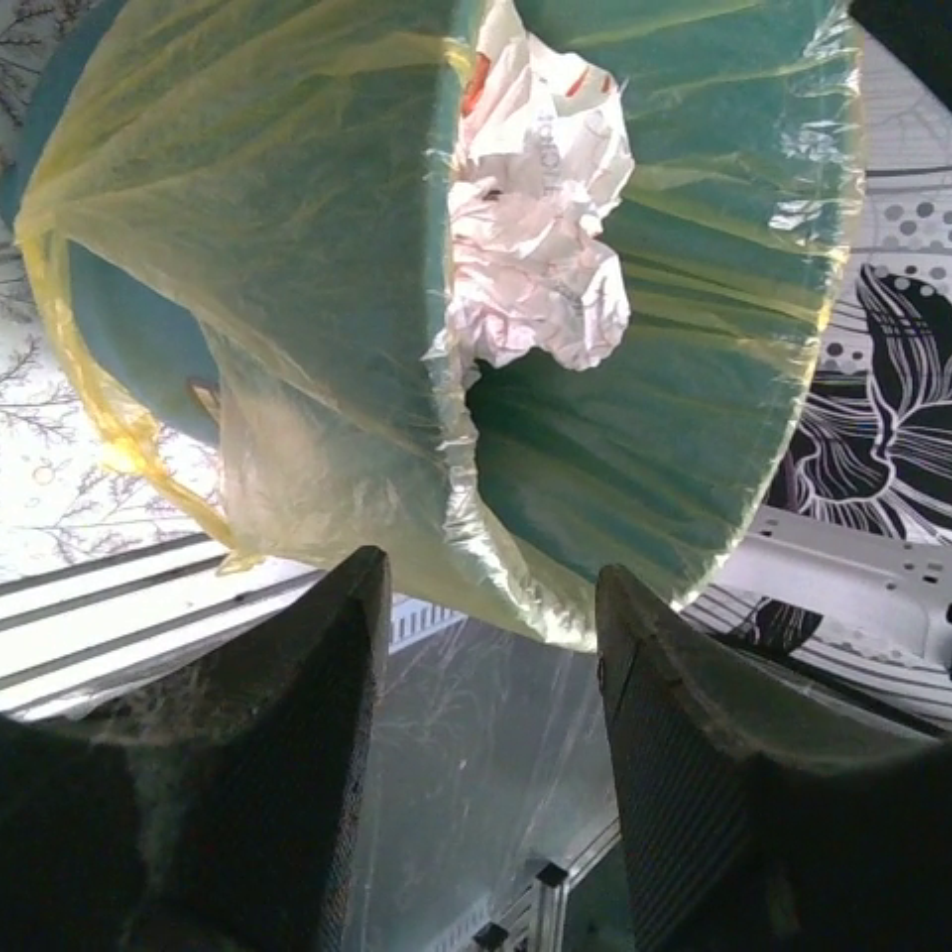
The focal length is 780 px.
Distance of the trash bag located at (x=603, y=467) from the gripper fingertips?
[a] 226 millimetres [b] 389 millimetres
[a]
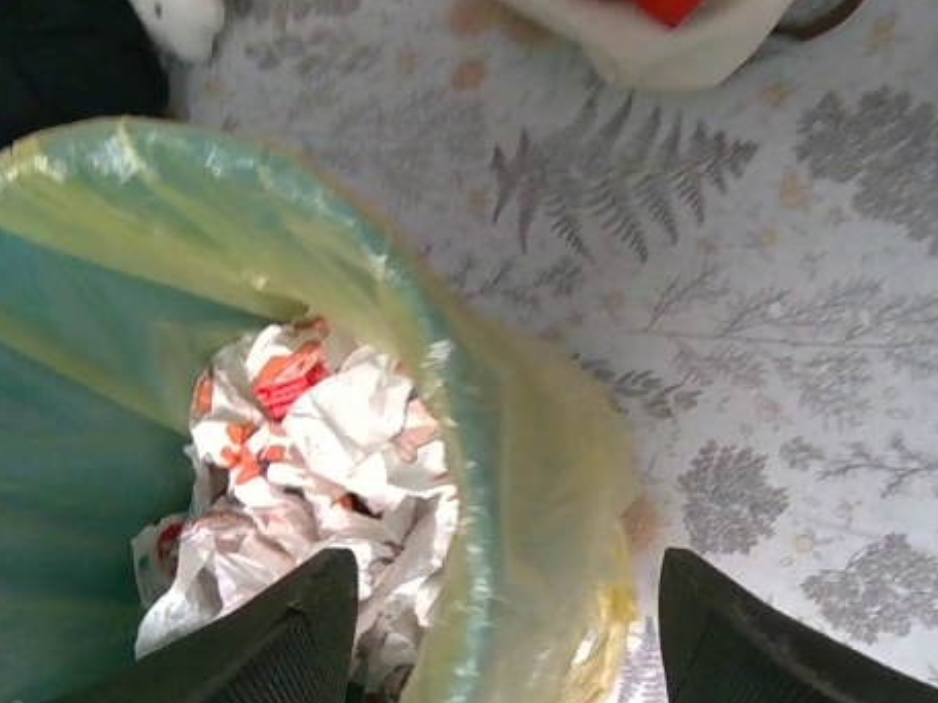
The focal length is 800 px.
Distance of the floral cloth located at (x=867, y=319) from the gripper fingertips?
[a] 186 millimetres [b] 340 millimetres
[b]
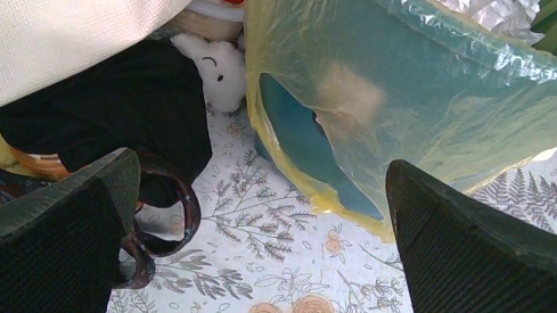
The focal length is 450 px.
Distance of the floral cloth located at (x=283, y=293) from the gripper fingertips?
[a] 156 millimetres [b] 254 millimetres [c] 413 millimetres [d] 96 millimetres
[b]
